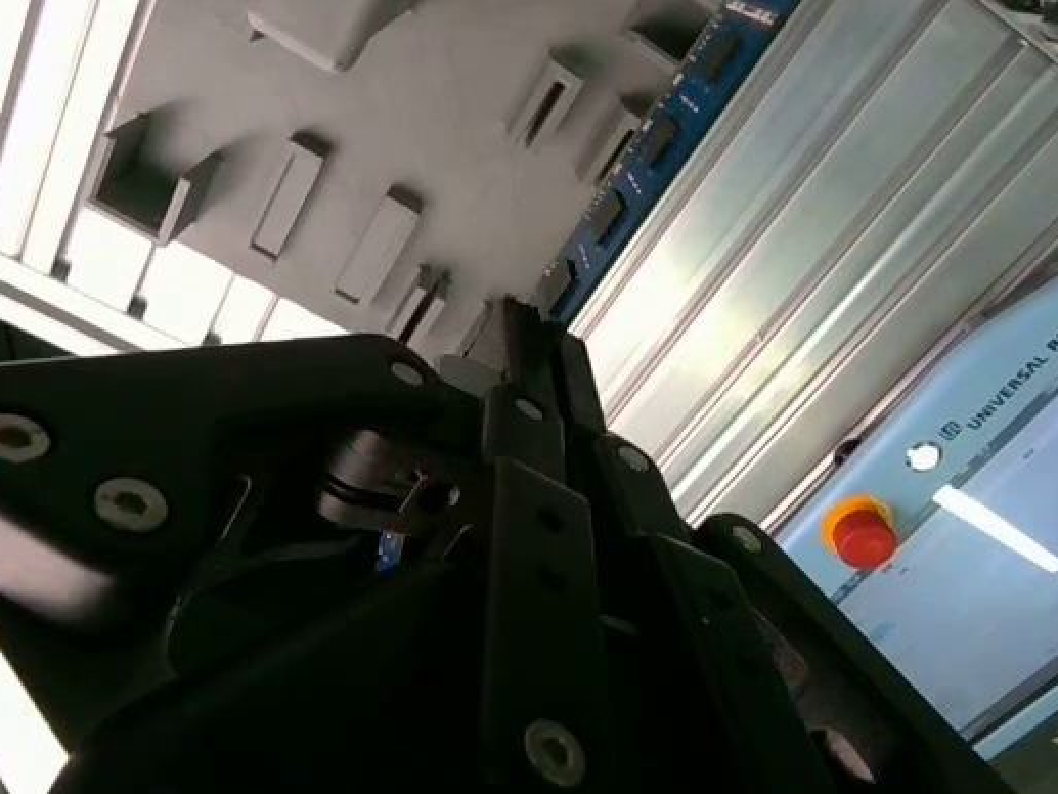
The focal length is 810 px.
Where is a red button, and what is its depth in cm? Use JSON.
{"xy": [866, 541], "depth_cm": 40.2}
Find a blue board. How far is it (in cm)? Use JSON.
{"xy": [592, 258], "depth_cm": 16.8}
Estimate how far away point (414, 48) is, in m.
0.333
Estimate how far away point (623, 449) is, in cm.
13.5
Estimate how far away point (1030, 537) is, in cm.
43.0
